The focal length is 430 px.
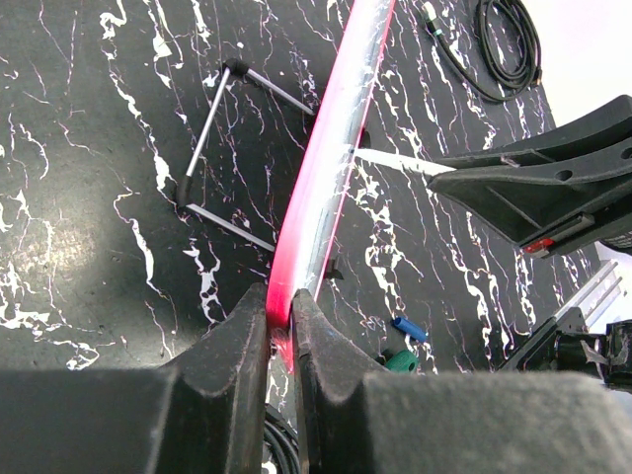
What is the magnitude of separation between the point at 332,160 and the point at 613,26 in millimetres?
815

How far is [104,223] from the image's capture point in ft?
0.991

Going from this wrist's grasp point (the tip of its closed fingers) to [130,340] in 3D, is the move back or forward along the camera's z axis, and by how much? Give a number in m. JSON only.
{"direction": "forward", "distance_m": 0.152}

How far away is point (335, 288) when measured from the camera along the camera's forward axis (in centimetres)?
42.3

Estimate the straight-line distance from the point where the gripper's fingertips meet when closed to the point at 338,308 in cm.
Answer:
27.9

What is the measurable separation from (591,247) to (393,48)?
0.532 meters

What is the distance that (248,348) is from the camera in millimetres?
87

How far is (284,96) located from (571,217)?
27.0 cm

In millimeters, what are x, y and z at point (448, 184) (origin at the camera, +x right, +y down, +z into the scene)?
(91, -36, 301)

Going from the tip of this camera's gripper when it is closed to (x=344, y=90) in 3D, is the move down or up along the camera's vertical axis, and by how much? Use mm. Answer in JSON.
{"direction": "up", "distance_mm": 62}

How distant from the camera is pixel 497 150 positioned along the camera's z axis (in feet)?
0.977

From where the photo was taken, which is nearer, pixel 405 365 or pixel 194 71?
pixel 194 71

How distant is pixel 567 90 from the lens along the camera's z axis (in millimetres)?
784

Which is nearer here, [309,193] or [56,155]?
[309,193]

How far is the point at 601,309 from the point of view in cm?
77.2

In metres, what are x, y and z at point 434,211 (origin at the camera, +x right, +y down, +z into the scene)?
(0.144, -0.031, 0.535)

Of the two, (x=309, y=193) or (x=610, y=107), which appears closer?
(x=309, y=193)

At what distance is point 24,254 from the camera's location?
0.268 metres

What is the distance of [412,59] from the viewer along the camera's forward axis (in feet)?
1.833

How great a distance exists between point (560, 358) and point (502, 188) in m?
0.451

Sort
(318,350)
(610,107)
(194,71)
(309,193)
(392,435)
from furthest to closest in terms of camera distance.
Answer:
(194,71), (610,107), (309,193), (318,350), (392,435)

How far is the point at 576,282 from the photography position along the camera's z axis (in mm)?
733

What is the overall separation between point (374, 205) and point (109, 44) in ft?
0.970

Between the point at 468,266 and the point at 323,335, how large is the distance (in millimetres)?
503

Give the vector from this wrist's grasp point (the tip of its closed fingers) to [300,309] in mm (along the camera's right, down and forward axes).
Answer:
(9, 0, -36)

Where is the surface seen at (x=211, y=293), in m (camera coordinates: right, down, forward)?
(-0.086, 0.047, 0.345)

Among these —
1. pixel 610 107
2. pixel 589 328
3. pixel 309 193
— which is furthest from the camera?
pixel 589 328
